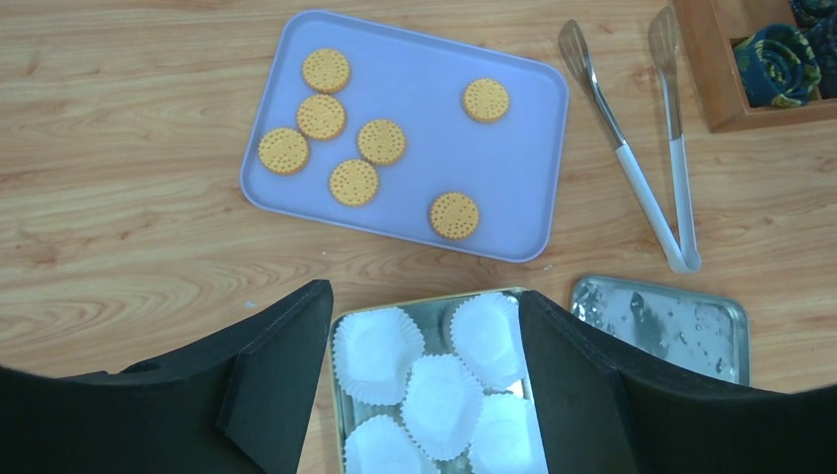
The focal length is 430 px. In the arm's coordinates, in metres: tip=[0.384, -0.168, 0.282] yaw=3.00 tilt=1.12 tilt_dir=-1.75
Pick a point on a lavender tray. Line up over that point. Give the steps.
Lavender tray: at (513, 168)
Going straight down, the gripper lands at: (402, 326)
Offset right in the picture ≈ 0.110 m
Offset up in the picture ≈ 0.164 m
Picture right, in the arm's axes = (cos(yaw), sin(yaw)) = (cos(3.00), sin(3.00)) = (-0.990, 0.141)
Picture up, in the arm's axes = (-sin(yaw), cos(yaw)) = (-0.141, -0.990)
Move = offset right × picture right + offset up × picture up = 0.110 × (-0.990, 0.141) + 0.164 × (-0.141, -0.990) = (-0.132, -0.147) m
New position = tip + move = (0.384, -0.168) + (-0.132, -0.147) = (0.252, -0.315) m
Length of the move = √((-0.132)² + (-0.147)²) = 0.198 m
Already lined up (within 0.02 m)? 0.198 ≥ 0.02, so no
